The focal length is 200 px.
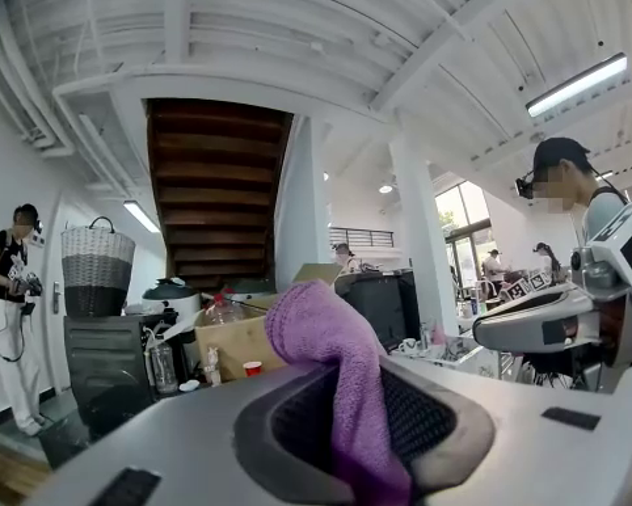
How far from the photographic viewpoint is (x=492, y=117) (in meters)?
1.47

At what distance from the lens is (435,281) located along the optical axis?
132.2 centimetres

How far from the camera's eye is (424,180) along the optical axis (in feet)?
5.09

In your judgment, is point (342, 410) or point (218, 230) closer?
point (342, 410)

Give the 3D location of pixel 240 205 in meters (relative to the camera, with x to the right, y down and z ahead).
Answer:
(-0.855, -0.536, 2.206)

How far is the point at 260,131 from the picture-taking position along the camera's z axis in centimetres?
172.9

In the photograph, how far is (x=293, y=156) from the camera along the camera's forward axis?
2043mm

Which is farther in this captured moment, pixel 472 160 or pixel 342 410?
pixel 472 160

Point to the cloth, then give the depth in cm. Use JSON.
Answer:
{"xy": [331, 353], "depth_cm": 8.8}

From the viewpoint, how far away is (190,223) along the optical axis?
2.14 meters

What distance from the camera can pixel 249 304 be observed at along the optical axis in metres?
1.24

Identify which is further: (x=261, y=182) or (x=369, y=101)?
(x=261, y=182)

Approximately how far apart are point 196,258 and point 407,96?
303.9 cm

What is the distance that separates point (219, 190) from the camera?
6.874 feet

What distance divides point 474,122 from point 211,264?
12.507 feet

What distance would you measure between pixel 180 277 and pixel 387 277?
263.0 centimetres

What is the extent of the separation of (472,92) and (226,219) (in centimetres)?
298.9

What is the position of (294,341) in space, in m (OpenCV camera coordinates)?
(-0.013, 0.047, 0.102)
